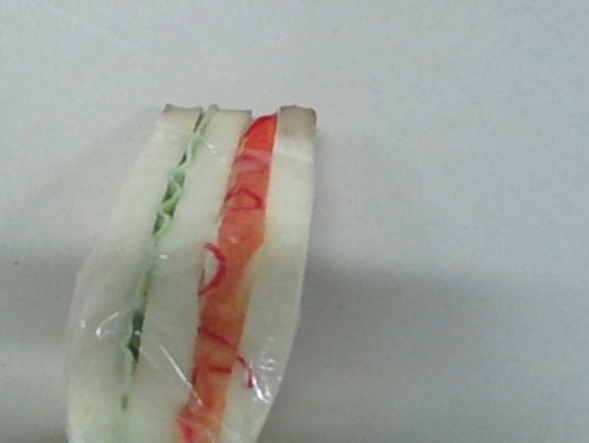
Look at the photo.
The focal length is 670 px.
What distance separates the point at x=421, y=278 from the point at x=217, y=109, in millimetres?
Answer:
88 millimetres
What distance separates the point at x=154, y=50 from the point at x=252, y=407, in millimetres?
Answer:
123 millimetres
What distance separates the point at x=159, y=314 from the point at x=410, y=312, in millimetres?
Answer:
119 millimetres
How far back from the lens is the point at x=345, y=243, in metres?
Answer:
0.223 metres
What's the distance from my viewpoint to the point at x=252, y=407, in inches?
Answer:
5.0 inches
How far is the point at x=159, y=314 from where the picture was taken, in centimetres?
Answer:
13.3 centimetres
